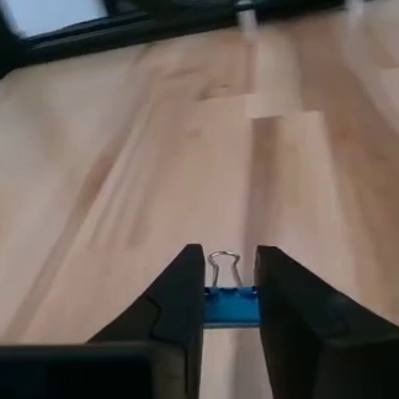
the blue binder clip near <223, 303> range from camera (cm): 9.7
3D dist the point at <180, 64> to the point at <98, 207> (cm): 20.7
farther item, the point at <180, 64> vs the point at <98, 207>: point at <180, 64>
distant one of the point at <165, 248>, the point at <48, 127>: point at <48, 127>
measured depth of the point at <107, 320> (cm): 16.3
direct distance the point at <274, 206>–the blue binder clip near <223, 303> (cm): 10.5
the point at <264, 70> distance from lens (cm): 32.5
